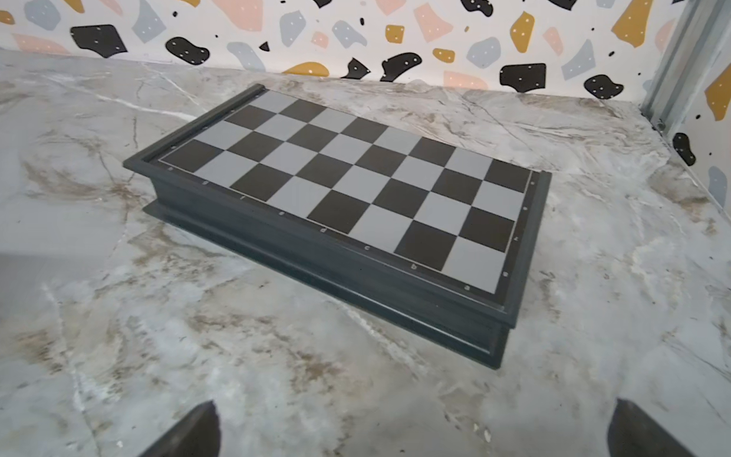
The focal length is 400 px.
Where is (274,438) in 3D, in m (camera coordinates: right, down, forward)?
(-0.038, 0.085, 0.188)

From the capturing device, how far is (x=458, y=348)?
20.9 centimetres

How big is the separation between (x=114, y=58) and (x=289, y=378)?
472mm

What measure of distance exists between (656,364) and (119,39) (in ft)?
1.943

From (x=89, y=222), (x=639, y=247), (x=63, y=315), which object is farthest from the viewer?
(x=89, y=222)

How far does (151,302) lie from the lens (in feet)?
0.783

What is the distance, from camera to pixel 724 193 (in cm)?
35.6

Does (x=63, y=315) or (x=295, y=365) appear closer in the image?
(x=295, y=365)

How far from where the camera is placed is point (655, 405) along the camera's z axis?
18.7cm

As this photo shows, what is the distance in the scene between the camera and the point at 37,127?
361 millimetres

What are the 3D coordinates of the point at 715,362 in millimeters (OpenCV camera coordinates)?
(194, 70, 201)

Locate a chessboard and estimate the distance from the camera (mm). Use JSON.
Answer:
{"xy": [349, 188], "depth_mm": 246}

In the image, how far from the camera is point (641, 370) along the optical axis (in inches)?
7.85

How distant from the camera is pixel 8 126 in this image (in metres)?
0.363

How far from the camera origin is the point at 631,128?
1.211ft

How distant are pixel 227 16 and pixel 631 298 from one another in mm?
469

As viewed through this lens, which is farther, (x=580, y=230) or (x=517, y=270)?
(x=580, y=230)

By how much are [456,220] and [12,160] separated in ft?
1.095
